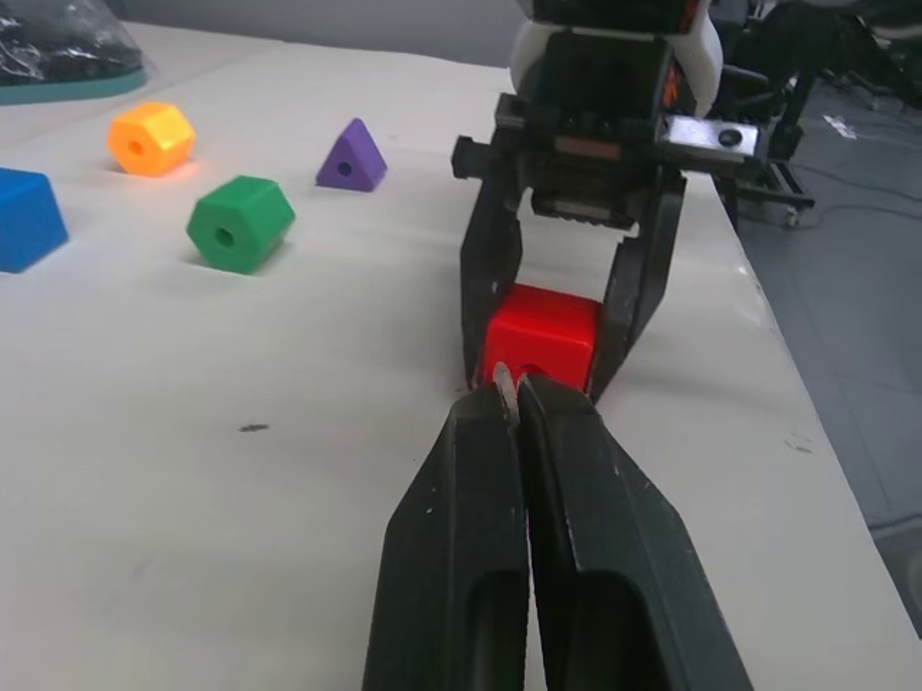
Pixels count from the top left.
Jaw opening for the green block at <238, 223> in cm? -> 4.0 cm
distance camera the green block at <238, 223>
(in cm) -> 20.7 cm
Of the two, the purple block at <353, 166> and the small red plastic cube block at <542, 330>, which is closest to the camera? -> The small red plastic cube block
